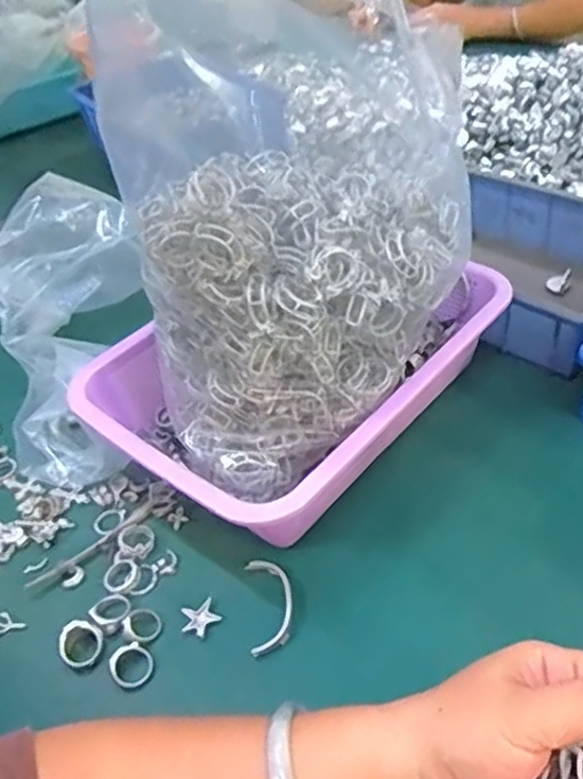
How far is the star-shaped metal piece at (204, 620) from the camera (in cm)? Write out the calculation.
Endpoints: (182, 632), (221, 615)
True size ≈ 2.8 cm
Apparent size = sqrt((221 - 182)^2 + (632 - 615)^2) = 43 px
Focal length ≈ 660 px
Distance from the camera = focal length * true size / apparent size = 660 * 2.8 / 43 = 43.0 cm
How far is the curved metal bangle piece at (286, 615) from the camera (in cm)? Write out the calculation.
Endpoints: (262, 559), (269, 653)
True size ≈ 6.1 cm
Apparent size = sqrt((269 - 262)^2 + (653 - 559)^2) = 94 px
Distance from the camera = focal length * true size / apparent size = 660 * 6.1 / 94 = 42.8 cm
